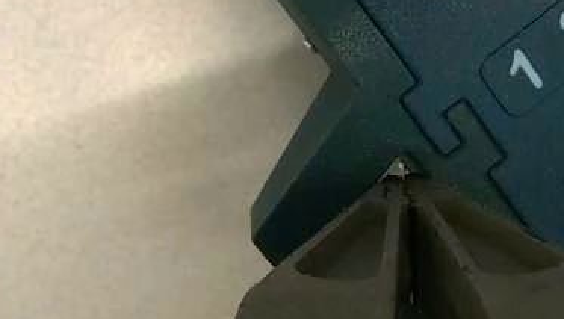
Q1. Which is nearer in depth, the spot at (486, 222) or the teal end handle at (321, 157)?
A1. the spot at (486, 222)

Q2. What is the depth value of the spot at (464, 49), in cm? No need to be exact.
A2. 13 centimeters

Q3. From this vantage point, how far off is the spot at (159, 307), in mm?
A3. 232 millimeters

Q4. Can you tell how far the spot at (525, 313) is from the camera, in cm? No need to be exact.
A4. 8 centimeters

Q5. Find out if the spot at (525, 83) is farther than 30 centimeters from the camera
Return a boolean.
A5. false

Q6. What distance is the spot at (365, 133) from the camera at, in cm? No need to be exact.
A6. 13 centimeters

